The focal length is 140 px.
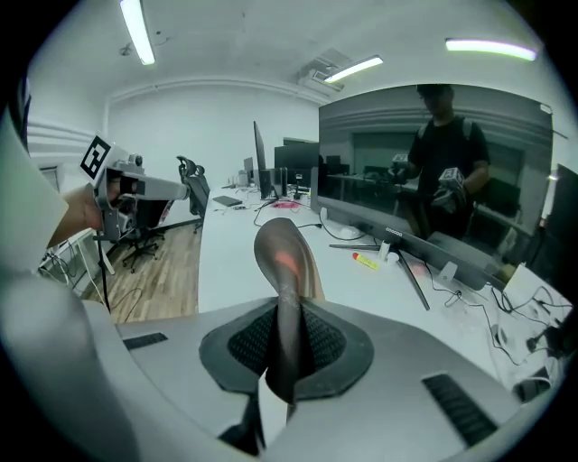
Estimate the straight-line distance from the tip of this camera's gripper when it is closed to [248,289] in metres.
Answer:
0.22

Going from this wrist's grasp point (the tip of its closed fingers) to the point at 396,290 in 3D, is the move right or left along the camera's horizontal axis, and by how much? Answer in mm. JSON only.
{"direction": "right", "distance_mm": 260}

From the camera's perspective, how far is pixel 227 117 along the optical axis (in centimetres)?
215.5

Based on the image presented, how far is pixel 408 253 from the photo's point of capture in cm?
36.1

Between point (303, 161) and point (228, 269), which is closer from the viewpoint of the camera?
point (228, 269)

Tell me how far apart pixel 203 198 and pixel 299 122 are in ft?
10.77

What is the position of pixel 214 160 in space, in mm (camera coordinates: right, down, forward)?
(-1542, -1407, 2369)

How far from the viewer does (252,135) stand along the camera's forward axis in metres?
2.57

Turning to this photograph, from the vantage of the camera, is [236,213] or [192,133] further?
[192,133]

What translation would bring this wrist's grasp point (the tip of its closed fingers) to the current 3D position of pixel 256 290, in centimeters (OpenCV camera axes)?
(-7.2, 8.6, 18.5)

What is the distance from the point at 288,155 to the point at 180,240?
230.6 cm

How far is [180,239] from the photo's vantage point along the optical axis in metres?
2.06

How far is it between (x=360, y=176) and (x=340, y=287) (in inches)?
11.95

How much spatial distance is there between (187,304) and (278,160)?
1.66 meters

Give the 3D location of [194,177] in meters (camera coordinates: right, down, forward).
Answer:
(-0.954, -0.520, 1.139)

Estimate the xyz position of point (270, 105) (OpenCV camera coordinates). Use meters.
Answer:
(-0.465, -2.868, 2.463)

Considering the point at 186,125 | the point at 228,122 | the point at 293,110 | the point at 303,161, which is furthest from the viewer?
the point at 293,110

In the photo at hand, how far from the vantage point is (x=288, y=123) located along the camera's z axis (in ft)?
9.36

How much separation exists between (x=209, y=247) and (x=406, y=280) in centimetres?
63.2

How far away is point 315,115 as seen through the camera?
308.4cm

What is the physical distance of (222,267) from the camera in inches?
14.17

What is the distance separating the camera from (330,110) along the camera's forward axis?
1.139ft

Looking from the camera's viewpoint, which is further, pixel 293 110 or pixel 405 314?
pixel 293 110

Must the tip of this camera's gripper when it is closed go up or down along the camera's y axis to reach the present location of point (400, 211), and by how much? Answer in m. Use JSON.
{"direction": "up", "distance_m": 0.097}

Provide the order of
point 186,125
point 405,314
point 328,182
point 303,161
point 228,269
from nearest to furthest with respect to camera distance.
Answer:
point 405,314 → point 228,269 → point 328,182 → point 303,161 → point 186,125

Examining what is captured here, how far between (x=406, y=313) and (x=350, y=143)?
449 mm

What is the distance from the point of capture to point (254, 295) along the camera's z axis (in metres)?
0.28
